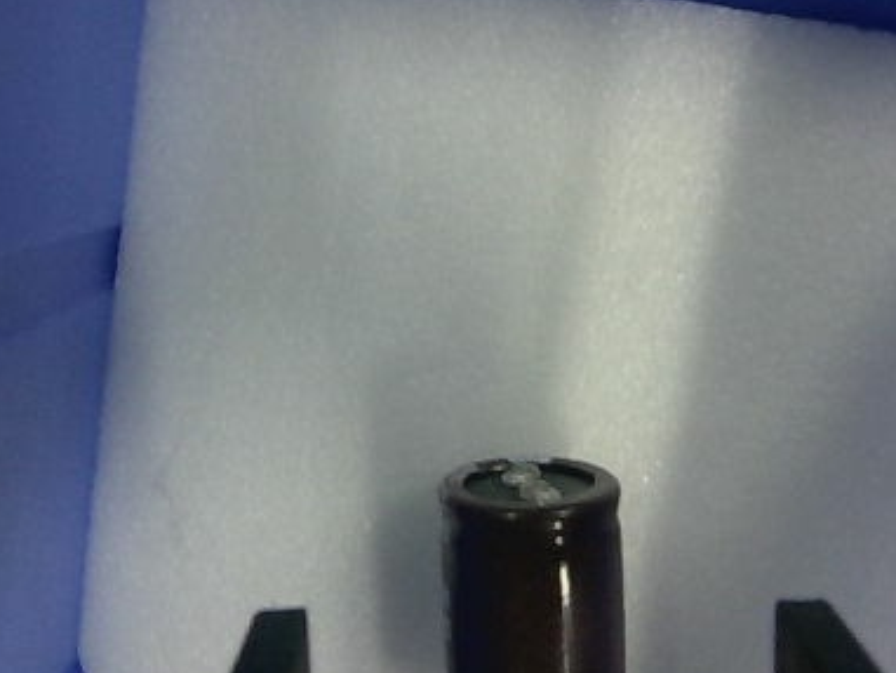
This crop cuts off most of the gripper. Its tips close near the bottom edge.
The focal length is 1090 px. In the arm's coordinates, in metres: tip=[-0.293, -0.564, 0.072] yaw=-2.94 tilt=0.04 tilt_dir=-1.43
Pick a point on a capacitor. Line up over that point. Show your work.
Capacitor: at (532, 664)
Spot straight below the gripper: (530, 604)
Offset right in the picture ≈ 0.000 m
Offset up in the picture ≈ -0.010 m
Picture right, in the arm's axes = (cos(yaw), sin(yaw)) = (cos(-2.94), sin(-2.94)) = (-0.980, -0.200)
Picture up, in the arm's axes = (-sin(yaw), cos(yaw)) = (0.200, -0.980)
Move = offset right · picture right + offset up · picture up = 0.000 · (-0.980, -0.200) + (-0.010) · (0.200, -0.980) = (-0.002, 0.010) m
New position = tip + move = (-0.293, -0.564) + (-0.002, 0.010) = (-0.295, -0.554) m
Distance to move = √((-0.002)² + 0.010²) = 0.010 m
Lined up to begin with (within 0.02 m)? 0.010 < 0.02, so yes
